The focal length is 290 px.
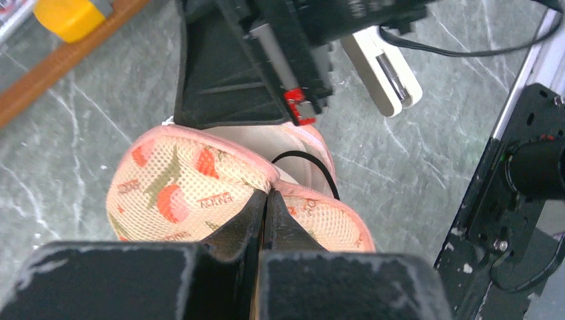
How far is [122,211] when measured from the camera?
7.61 inches

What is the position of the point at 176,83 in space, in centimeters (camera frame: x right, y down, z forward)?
(-10.7, -7.9, 29.1)

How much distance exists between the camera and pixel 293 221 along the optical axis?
0.099 m

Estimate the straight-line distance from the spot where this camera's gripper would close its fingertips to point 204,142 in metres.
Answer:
0.049

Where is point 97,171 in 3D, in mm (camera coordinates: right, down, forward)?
(-178, 10, 276)

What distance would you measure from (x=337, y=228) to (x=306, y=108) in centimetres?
8.3

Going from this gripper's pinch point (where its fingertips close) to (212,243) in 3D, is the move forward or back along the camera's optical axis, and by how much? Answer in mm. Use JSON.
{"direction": "back", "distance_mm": 71}

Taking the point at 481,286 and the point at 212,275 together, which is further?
the point at 481,286

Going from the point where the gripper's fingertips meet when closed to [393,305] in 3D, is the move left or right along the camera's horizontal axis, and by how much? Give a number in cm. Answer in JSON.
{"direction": "right", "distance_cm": 1.8}

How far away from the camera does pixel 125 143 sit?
0.281 metres

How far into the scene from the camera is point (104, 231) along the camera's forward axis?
0.894ft

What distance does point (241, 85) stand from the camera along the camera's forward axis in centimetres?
14.4

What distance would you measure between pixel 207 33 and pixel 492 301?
0.379 meters

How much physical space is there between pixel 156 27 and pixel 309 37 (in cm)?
25.0

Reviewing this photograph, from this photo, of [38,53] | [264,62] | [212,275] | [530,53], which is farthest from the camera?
[530,53]

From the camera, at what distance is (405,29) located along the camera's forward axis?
4.68 inches

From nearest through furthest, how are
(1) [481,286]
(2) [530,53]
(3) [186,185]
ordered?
(3) [186,185]
(1) [481,286]
(2) [530,53]

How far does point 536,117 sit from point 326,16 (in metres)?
0.354

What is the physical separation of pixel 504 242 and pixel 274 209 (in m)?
0.314

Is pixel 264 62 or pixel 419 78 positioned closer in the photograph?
pixel 264 62

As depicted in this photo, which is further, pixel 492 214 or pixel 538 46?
pixel 538 46

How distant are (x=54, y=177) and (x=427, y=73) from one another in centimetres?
40.3

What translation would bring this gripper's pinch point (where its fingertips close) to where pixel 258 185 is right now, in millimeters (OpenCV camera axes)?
(-6, -5, 3)

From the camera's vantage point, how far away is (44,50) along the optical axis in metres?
0.272

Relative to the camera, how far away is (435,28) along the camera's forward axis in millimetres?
330

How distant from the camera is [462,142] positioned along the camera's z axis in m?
0.323

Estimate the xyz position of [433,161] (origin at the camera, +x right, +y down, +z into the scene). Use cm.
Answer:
(16.8, -0.1, 31.7)
